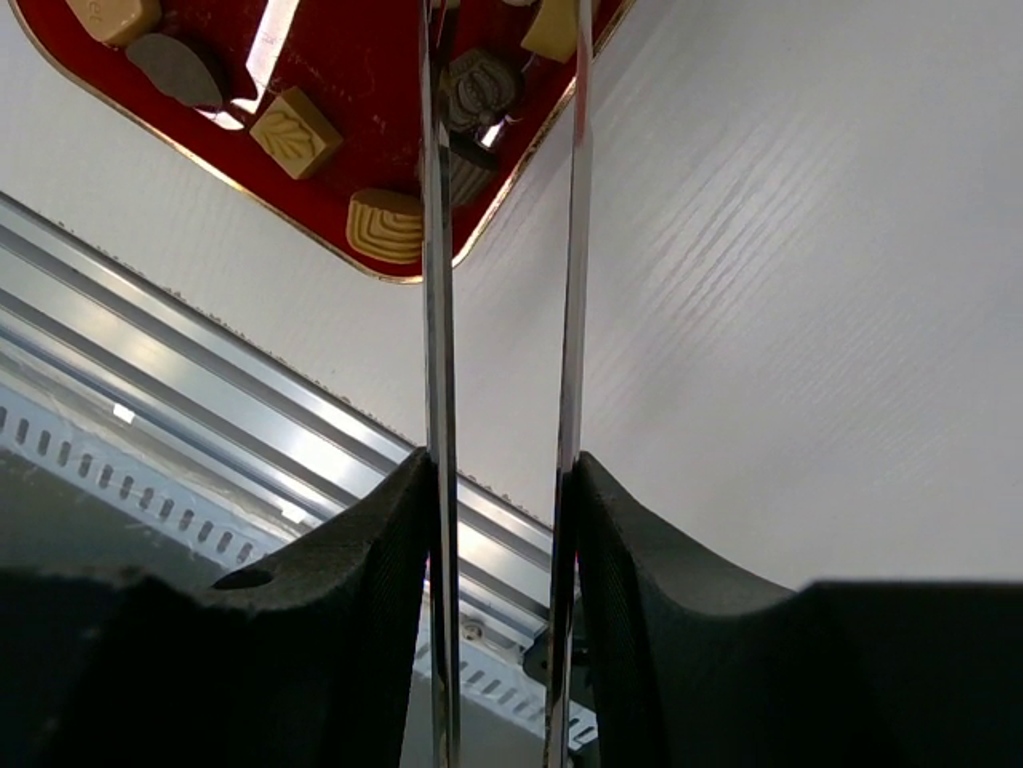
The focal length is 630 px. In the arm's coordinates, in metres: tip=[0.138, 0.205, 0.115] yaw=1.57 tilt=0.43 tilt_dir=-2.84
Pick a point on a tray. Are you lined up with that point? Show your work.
Tray: at (349, 55)
Spot straight below the gripper: (543, 311)
Error right in the image ≈ -0.065 m
Error up in the image ≈ 0.088 m
Image right, in the arm's axes = (cos(yaw), sin(yaw)) = (cos(1.57), sin(1.57)) = (0.001, 1.000)
Image up, in the arm's axes = (-sin(yaw), cos(yaw)) = (-1.000, 0.001)
Move = error right × image right + error up × image up = -0.065 × (0.001, 1.000) + 0.088 × (-1.000, 0.001) = (-0.088, -0.065) m
New position = tip + move = (0.138, 0.205) + (-0.088, -0.065) = (0.050, 0.140) m
Distance to move = √((-0.088)² + (-0.065)²) = 0.109 m
Lined up (within 0.02 m)? 0.109 ≥ 0.02, so no
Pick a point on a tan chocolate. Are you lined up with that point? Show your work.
Tan chocolate: at (293, 132)
Spot straight below the gripper: (543, 311)
Error right in the image ≈ -0.081 m
Error up in the image ≈ 0.065 m
Image right, in the arm's axes = (cos(yaw), sin(yaw)) = (cos(1.57), sin(1.57)) = (0.001, 1.000)
Image up, in the arm's axes = (-sin(yaw), cos(yaw)) = (-1.000, 0.001)
Move = error right × image right + error up × image up = -0.081 × (0.001, 1.000) + 0.065 × (-1.000, 0.001) = (-0.065, -0.081) m
New position = tip + move = (0.138, 0.205) + (-0.065, -0.081) = (0.073, 0.124) m
Distance to move = √((-0.065)² + (-0.081)²) = 0.104 m
Lined up (within 0.02 m)? 0.104 ≥ 0.02, so no
